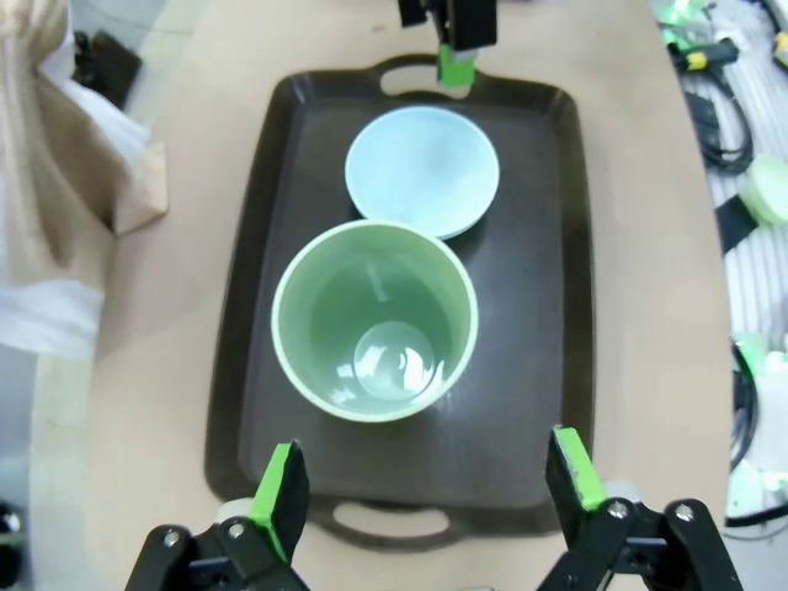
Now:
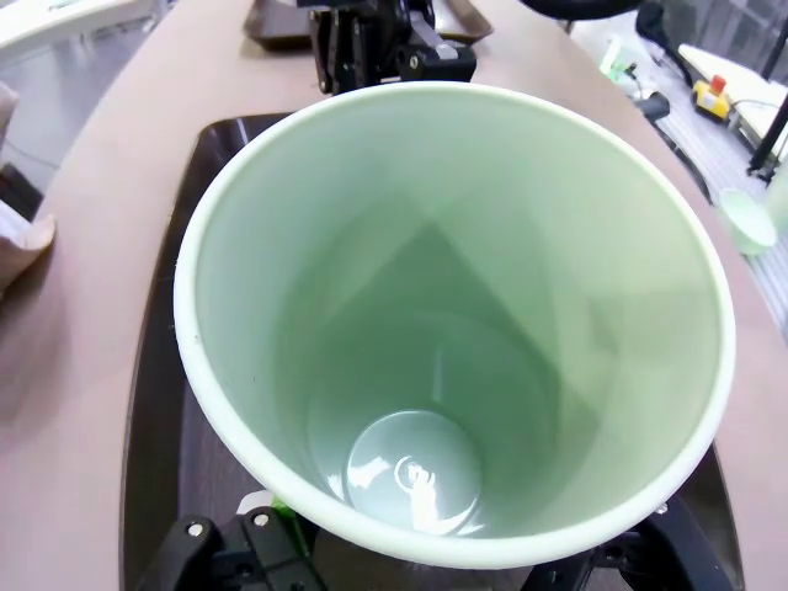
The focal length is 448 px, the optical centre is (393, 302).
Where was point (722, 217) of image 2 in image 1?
[751, 181]
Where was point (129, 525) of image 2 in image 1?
[219, 364]
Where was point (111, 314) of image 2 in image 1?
[211, 225]
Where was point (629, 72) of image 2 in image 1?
[706, 11]
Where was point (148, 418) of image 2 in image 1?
[235, 300]
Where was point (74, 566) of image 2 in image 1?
[179, 390]
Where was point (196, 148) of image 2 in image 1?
[272, 99]
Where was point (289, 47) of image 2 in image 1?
out of view
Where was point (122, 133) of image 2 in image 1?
[213, 66]
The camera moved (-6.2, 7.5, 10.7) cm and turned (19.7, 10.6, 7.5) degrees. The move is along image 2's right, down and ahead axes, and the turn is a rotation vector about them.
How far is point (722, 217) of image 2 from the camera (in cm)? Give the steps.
Match in image 1: (751, 181)
Lens distortion: too large to triangulate
Depth by eye ≈ 51.1 cm
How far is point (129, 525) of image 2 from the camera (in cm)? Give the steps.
Match in image 1: (219, 364)
Lens distortion: too large to triangulate
Depth by eye ≈ 15.5 cm
